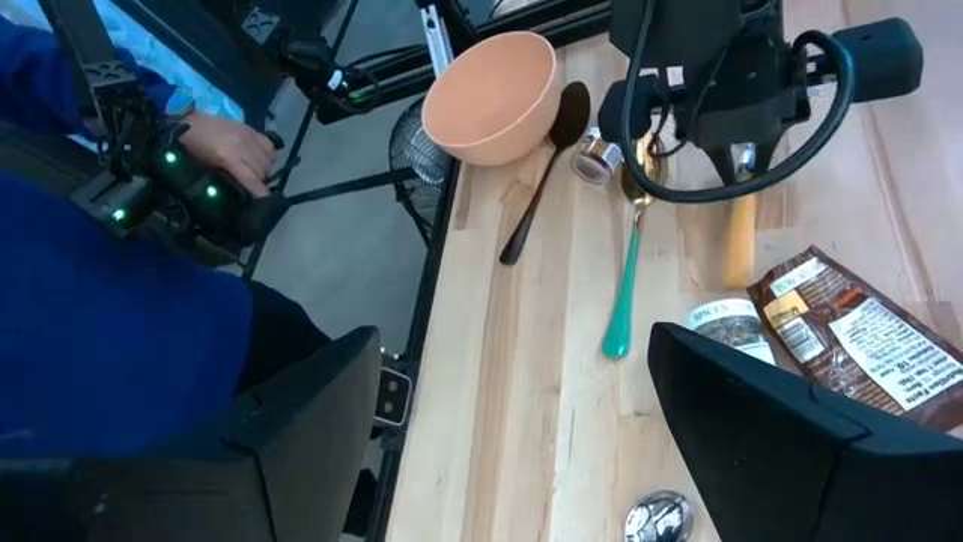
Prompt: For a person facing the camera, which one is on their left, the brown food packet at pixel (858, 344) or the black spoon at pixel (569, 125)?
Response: The brown food packet

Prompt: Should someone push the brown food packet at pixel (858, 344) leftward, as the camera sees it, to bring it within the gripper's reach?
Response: Yes

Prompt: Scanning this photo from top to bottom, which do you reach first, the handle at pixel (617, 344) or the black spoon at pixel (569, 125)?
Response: The black spoon

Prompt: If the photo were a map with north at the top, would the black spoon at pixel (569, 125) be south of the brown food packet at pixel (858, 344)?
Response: No

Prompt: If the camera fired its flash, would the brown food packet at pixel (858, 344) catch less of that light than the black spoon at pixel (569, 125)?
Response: No

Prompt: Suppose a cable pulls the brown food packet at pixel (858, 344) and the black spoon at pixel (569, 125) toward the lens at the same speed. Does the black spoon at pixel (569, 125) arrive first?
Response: No

